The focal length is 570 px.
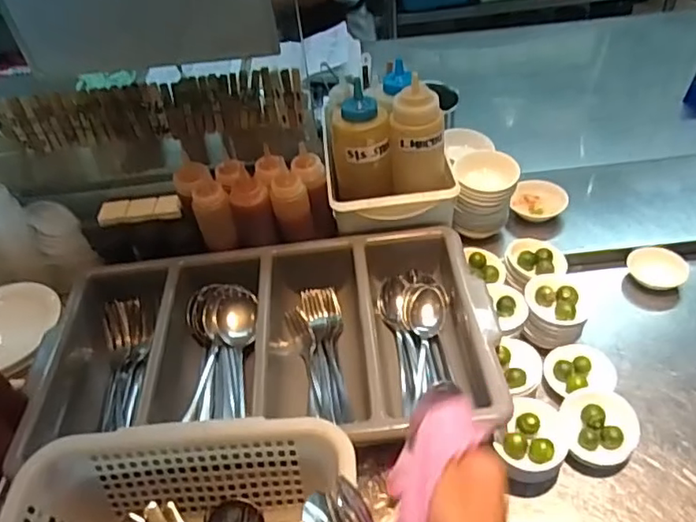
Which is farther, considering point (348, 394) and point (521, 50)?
point (521, 50)

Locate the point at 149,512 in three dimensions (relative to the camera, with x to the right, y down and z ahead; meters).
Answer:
(-0.187, 0.237, 0.542)

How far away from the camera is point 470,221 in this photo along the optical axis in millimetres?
790

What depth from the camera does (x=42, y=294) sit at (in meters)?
0.75

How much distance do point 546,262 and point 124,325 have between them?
54.6 centimetres

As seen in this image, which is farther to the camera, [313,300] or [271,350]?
[313,300]

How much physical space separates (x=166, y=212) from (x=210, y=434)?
36.4 centimetres

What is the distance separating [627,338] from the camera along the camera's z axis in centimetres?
70.5

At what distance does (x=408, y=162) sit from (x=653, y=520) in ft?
1.55

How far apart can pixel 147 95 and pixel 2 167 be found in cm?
23.3

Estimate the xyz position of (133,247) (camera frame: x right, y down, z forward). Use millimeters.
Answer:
(-293, -19, 789)

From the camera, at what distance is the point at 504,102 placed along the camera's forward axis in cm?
260.0

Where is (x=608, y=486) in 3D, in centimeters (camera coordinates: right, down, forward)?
(26.4, 22.9, 58.0)

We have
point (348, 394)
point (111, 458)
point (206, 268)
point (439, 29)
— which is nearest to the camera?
point (111, 458)

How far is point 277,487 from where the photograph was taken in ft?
1.84

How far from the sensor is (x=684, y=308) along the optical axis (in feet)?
2.38

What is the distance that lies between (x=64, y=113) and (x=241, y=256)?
0.29m

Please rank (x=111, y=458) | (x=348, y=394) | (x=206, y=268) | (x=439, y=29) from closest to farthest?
(x=111, y=458)
(x=348, y=394)
(x=206, y=268)
(x=439, y=29)

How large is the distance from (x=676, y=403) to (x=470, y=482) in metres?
0.37

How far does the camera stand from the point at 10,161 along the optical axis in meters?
0.77

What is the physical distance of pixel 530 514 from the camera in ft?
1.88

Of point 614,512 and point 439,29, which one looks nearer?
point 614,512

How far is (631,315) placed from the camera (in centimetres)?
73.7
